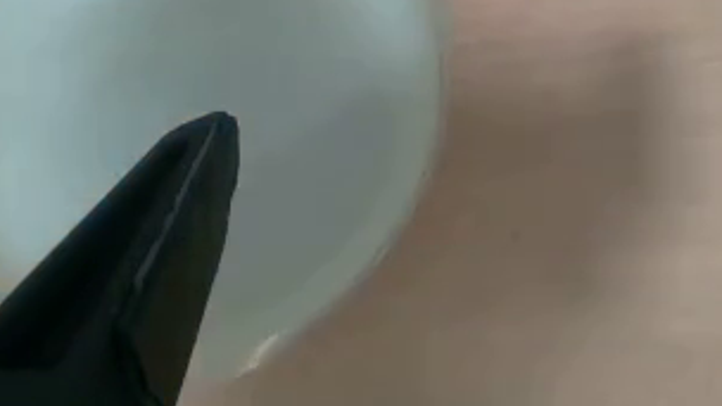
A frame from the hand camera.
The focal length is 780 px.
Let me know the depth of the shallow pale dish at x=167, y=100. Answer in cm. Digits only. 23.1
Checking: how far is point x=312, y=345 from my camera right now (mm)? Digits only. 199
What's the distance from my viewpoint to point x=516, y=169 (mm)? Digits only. 202
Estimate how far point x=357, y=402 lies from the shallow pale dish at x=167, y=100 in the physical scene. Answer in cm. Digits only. 10.1
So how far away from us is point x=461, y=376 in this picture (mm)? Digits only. 189
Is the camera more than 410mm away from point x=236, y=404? No.
